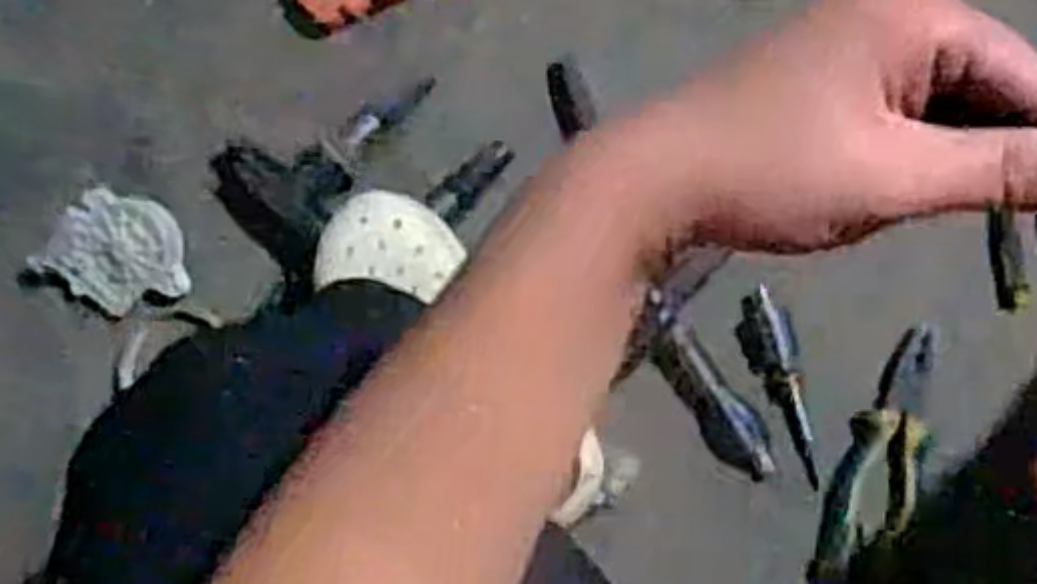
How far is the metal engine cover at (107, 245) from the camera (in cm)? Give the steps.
Endpoints: (54, 223), (191, 288)
Actual span ~ 11.5 cm
Span in pixels = sqrt((191 - 54)**2 + (288 - 223)**2) = 152 px
Focal length ~ 1250 px
Distance from the camera = focal length * actual span / span in pixels = 1250 * 11.5 / 152 = 94.6 cm
